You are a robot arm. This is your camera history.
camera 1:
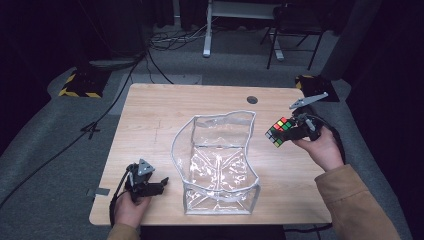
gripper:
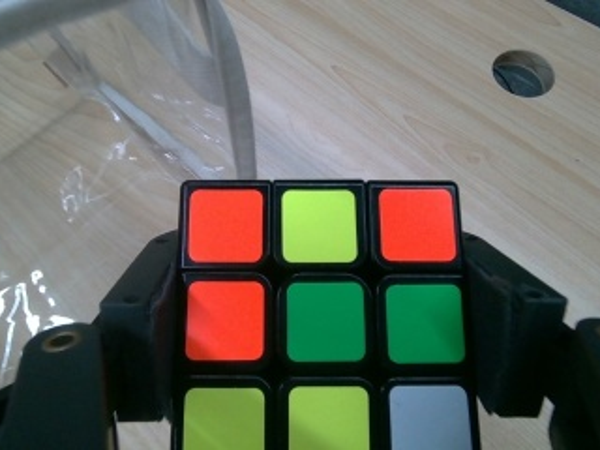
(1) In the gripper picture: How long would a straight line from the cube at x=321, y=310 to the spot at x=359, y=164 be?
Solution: 0.242 m
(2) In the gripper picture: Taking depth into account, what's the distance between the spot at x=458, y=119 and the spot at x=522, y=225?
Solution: 0.095 m
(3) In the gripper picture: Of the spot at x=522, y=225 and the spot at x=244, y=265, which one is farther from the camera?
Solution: The spot at x=522, y=225
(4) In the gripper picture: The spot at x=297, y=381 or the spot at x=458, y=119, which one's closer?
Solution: The spot at x=297, y=381
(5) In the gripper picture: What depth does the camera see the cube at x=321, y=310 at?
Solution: 0.079 m
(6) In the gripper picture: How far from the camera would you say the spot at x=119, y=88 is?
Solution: 0.332 m
